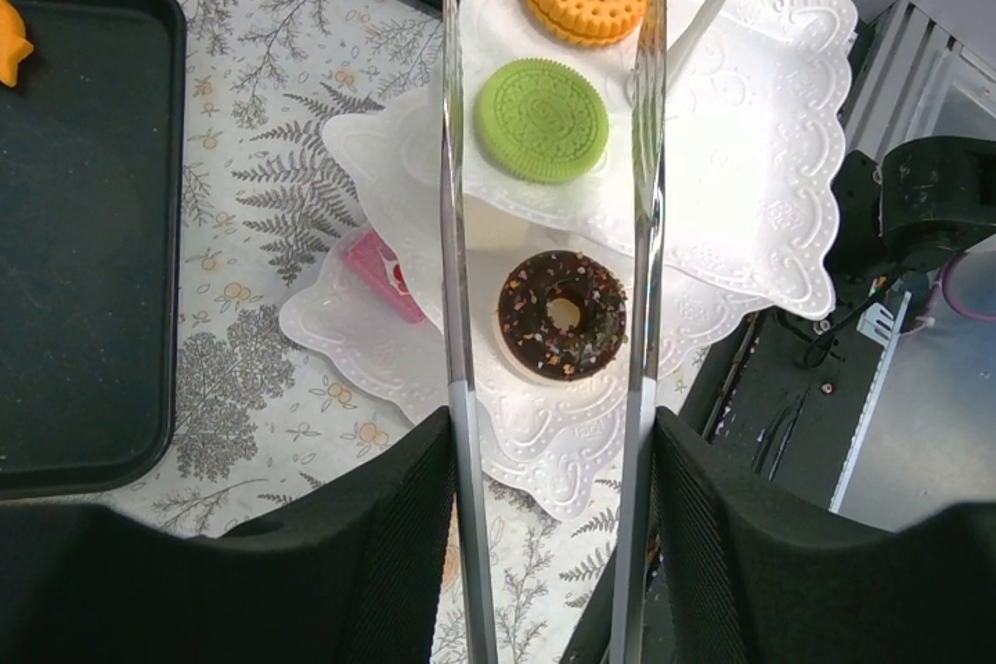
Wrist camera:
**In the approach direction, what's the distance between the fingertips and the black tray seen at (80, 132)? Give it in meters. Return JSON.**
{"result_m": 0.277}

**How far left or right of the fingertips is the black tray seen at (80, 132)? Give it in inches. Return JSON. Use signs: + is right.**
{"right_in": -12.7}

